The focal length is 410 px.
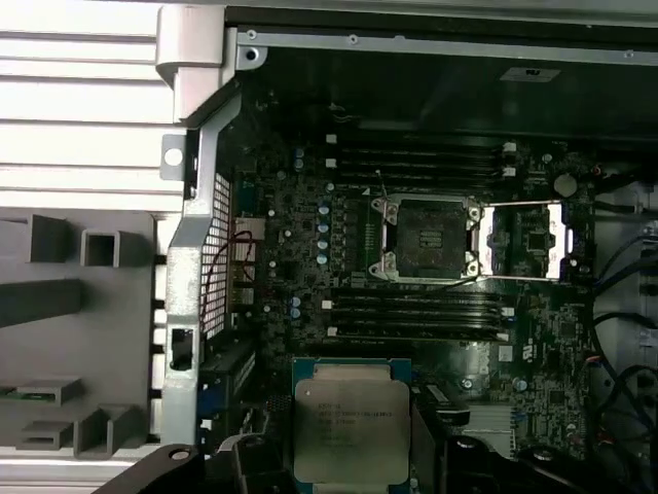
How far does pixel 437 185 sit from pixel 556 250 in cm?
10.5

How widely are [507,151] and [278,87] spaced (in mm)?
194

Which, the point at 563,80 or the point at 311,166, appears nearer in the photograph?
the point at 563,80

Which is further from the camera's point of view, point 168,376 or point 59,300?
point 59,300

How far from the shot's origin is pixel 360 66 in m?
0.223

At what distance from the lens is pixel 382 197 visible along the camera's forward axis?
347 millimetres

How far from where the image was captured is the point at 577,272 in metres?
0.349

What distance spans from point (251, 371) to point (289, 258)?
0.095 m

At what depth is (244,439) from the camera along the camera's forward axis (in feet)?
0.359

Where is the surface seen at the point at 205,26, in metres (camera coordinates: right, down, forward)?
(-0.059, -0.110, 0.197)

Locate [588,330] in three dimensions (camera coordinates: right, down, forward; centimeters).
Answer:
(22.6, 6.9, 34.9)

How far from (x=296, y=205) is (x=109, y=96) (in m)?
0.200

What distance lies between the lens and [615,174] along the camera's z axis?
14.28 inches

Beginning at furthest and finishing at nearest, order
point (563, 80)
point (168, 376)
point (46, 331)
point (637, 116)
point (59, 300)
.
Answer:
1. point (46, 331)
2. point (59, 300)
3. point (637, 116)
4. point (563, 80)
5. point (168, 376)

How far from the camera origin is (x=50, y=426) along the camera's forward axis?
1.111 ft

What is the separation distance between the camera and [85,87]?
1.204ft

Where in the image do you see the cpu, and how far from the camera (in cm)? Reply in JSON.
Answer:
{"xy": [350, 426], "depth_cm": 15.0}

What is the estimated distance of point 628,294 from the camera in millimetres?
365
